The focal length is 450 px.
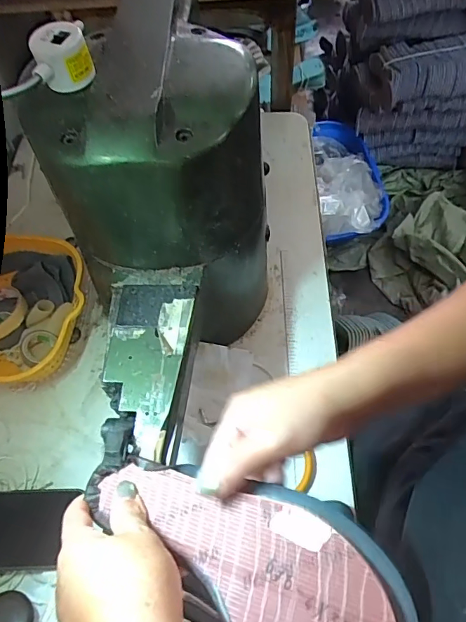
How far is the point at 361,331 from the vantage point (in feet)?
4.153

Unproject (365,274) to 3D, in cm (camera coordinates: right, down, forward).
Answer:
(44.8, -12.2, 151.9)

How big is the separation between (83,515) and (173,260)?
0.227 meters

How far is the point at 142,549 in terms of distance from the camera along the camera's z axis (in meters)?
0.258

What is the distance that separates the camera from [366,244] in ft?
5.040

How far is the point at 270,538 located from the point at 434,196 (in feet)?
5.100

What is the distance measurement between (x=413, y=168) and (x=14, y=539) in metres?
1.691

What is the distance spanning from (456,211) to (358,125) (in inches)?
17.63

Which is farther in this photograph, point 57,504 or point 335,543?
point 57,504

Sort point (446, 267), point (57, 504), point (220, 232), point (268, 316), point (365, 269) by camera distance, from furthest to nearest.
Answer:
point (365, 269)
point (446, 267)
point (268, 316)
point (57, 504)
point (220, 232)

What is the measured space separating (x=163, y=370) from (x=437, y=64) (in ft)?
4.660

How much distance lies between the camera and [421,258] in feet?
4.710

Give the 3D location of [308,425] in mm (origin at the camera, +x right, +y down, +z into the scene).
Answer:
(49, 74, 291)

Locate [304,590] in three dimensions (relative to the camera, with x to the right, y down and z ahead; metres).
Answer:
(0.042, 0.163, 0.262)

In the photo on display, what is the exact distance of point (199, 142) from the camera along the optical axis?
34.2 cm

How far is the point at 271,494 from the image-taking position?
0.300 metres

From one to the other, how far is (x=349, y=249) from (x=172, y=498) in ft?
4.412

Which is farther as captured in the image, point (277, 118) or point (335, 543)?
point (277, 118)

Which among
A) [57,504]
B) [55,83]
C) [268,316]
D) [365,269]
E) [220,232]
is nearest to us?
[55,83]

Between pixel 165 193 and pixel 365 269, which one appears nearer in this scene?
pixel 165 193

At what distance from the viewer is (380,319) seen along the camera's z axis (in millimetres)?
1296

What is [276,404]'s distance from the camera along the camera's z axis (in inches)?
11.94

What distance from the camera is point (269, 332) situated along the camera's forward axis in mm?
607
